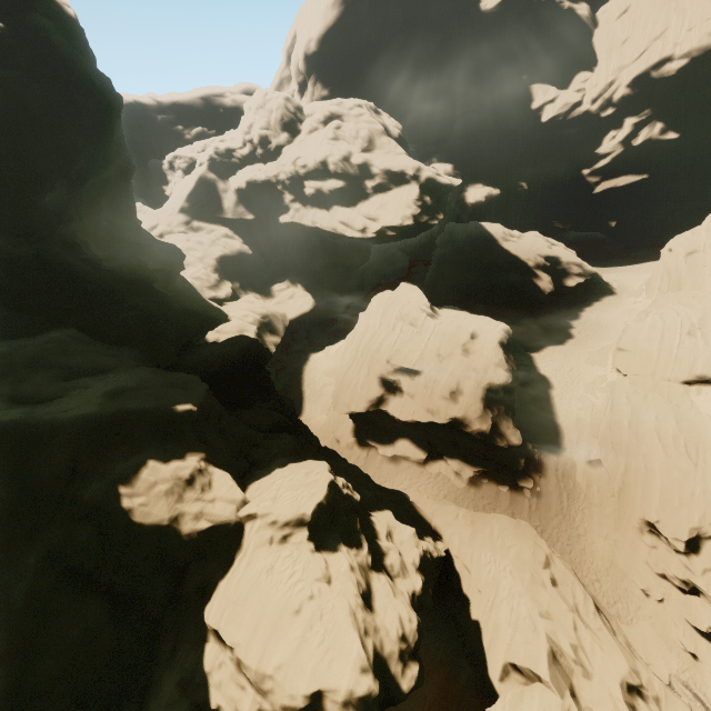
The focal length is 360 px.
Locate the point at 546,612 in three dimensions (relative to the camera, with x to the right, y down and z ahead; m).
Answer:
(8.57, 11.56, 15.98)

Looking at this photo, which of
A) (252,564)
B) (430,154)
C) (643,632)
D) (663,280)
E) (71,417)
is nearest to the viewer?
(252,564)

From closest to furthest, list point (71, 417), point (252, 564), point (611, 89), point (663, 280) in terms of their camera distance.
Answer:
point (252, 564) → point (71, 417) → point (663, 280) → point (611, 89)

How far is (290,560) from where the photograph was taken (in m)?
13.1

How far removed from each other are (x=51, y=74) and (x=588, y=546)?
45.2 metres

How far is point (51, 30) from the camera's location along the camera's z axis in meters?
22.6

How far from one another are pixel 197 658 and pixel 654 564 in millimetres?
24657

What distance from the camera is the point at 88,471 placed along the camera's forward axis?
45.9ft

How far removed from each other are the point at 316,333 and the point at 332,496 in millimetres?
33165

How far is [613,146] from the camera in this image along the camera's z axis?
60219 millimetres

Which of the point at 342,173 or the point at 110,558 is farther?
the point at 342,173

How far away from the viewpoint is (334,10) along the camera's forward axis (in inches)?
2869

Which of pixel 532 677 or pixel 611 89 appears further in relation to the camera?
pixel 611 89

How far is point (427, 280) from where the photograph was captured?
5203cm

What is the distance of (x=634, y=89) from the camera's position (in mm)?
55531

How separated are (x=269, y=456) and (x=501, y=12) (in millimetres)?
90151

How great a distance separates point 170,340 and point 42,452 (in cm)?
1202

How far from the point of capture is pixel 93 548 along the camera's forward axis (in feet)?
43.7

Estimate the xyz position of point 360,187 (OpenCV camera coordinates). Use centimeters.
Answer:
(62, -2079, 4391)

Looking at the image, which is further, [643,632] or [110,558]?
[643,632]

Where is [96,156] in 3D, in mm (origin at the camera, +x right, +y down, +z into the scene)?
(-17227, -13243, 23609)

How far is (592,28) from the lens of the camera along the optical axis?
61594mm

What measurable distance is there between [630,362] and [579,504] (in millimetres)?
13170
